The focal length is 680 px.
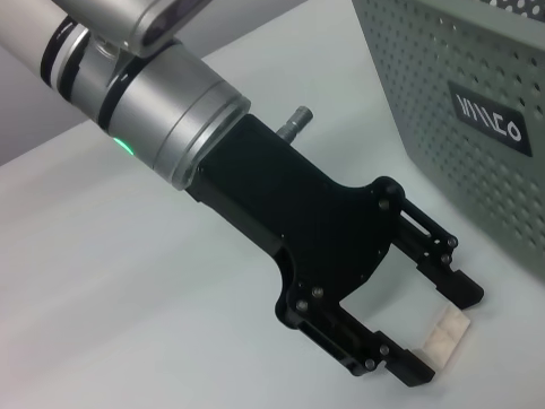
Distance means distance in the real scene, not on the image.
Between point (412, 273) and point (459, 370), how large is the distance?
2.90 inches

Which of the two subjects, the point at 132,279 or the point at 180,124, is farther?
the point at 132,279

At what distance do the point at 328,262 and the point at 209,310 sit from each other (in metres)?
0.165

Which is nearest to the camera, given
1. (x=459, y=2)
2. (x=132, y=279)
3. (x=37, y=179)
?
(x=459, y=2)

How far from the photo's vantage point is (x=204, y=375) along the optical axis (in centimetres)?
39.4

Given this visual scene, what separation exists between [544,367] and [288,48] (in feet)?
1.488

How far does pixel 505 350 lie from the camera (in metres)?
0.325

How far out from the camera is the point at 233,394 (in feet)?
1.227

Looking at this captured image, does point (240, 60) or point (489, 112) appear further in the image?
point (240, 60)

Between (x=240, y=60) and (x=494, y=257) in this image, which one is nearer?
(x=494, y=257)

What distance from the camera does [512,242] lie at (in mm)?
353

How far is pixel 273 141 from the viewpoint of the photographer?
11.35 inches

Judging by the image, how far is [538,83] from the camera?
0.247m

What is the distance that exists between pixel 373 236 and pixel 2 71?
595 mm

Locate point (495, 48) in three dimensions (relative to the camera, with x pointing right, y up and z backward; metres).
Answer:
(0.084, 0.059, -0.258)

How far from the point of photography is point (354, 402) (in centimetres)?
33.6

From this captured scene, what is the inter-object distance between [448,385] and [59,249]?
358 millimetres

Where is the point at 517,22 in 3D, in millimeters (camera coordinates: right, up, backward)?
(88, 66, -247)

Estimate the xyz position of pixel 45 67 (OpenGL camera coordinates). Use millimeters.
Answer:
(-90, 54, -282)

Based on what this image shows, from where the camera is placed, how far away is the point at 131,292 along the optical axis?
0.483 m

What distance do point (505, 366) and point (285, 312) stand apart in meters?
0.113

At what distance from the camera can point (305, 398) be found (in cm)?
35.2

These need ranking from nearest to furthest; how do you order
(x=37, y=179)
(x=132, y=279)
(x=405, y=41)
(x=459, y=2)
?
(x=459, y=2) → (x=405, y=41) → (x=132, y=279) → (x=37, y=179)
